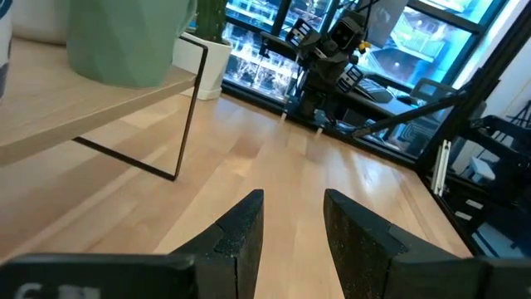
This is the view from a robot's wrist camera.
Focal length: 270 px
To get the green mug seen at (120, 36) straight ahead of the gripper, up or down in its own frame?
up
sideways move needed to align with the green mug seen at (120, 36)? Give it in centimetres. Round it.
left by 12
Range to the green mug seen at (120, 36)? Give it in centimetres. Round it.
19
